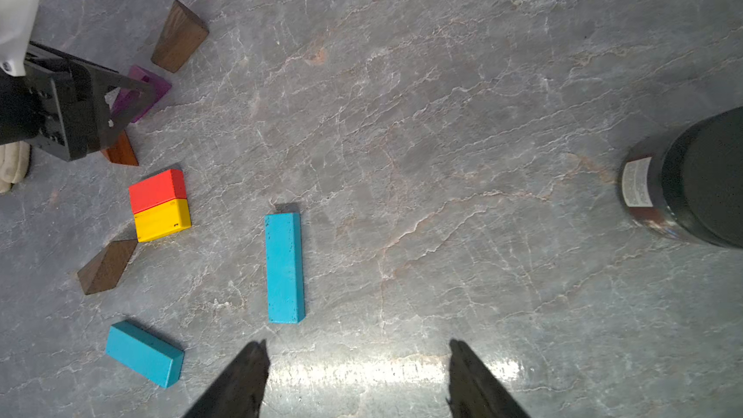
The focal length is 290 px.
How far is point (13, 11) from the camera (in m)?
0.18
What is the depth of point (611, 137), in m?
0.21
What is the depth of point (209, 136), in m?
0.31
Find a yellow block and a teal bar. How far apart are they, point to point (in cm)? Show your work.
Yellow block: at (164, 219), depth ≈ 29.8 cm
Teal bar: at (138, 349), depth ≈ 30.1 cm
Offset in the image plane ≈ 12.9 cm
Depth offset = 30.1 - 29.8 = 0.3 cm
Straight-line distance = √(offset in the image plane² + depth offset²) = √(12.9² + 0.3²) = 12.9 cm
